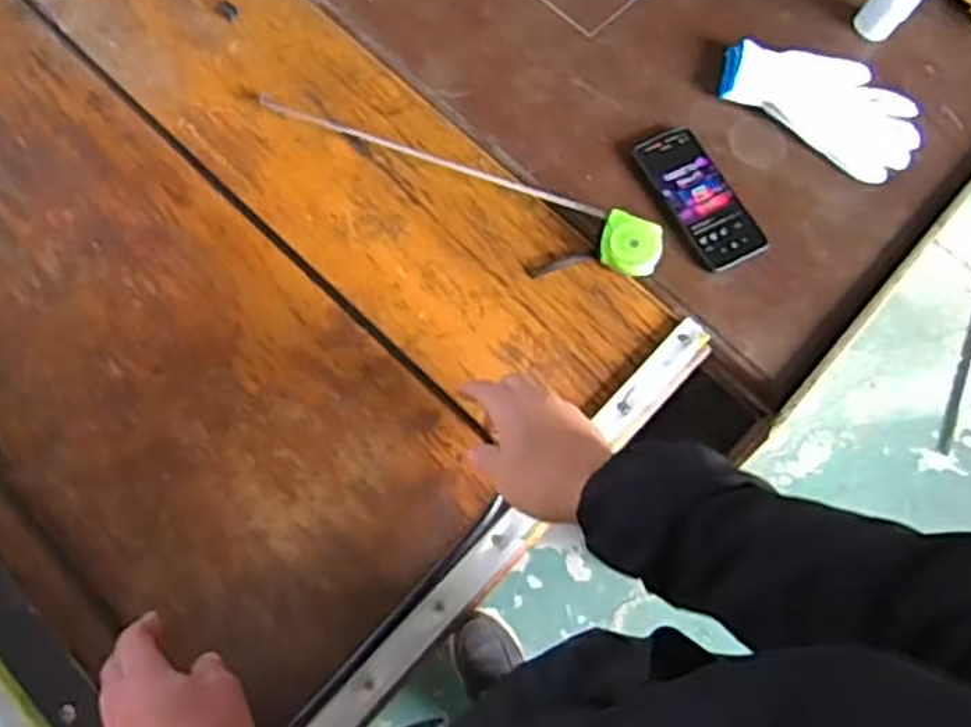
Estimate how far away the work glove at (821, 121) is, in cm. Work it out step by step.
Edges: (727, 49), (913, 160)
True size parallel to the image plane ≈ 23.6 cm
Apparent size = √((913 − 727)² + (160 − 49)²) = 217 px
Focal length ≈ 820 px
Distance from the camera = focal length × true size / apparent size = 820 × 23.6 / 217 = 89.2 cm
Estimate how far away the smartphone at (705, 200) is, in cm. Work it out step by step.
Edges: (650, 133), (741, 264)
True size parallel to the image plane ≈ 16.7 cm
Apparent size = √((741 − 650)² + (264 − 133)²) = 160 px
Distance from the camera = focal length × true size / apparent size = 820 × 16.7 / 160 = 85.6 cm
